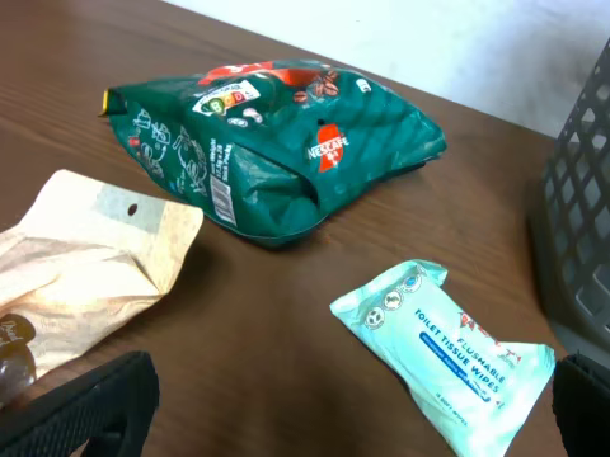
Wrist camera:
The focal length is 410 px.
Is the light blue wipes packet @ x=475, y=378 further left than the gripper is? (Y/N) N
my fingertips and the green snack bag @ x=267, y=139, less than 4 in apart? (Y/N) N
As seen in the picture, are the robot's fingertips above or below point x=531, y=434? above
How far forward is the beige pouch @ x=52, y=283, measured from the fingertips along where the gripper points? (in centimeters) 8.9
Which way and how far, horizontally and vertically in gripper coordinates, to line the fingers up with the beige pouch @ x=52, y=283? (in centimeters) left: 14.0 and down: 3.5
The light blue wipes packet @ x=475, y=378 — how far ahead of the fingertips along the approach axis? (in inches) 3.6
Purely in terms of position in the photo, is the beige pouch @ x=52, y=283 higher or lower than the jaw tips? higher
